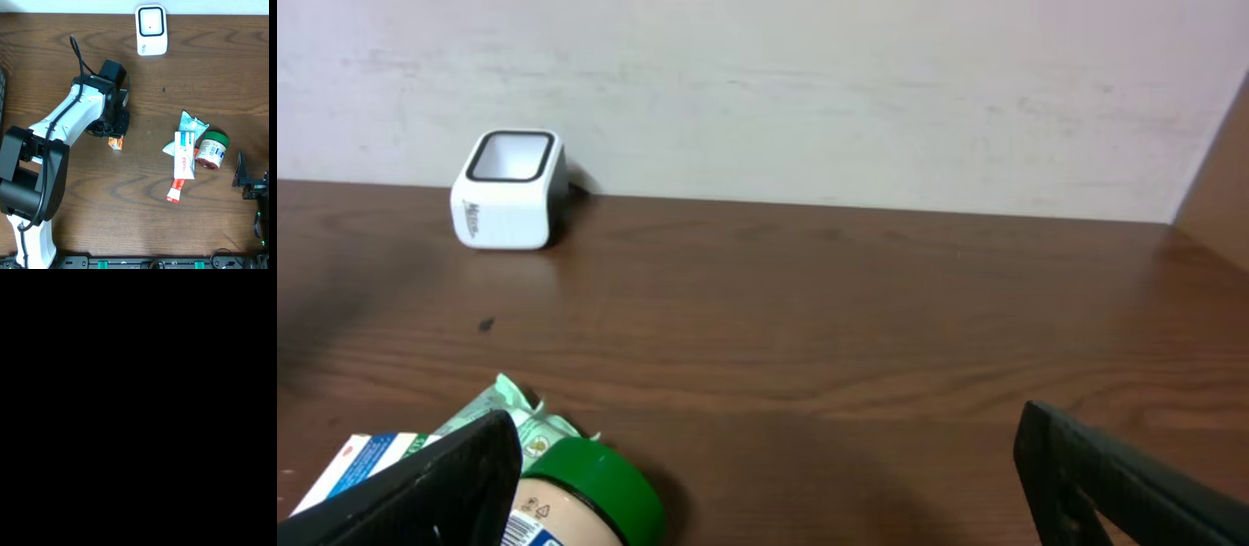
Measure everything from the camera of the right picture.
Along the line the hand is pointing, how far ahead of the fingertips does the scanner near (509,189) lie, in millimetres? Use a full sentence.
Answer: In the pointing direction, the distance still to close between the jaws and the scanner near (509,189) is 375 mm.
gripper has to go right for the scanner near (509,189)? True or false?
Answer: false
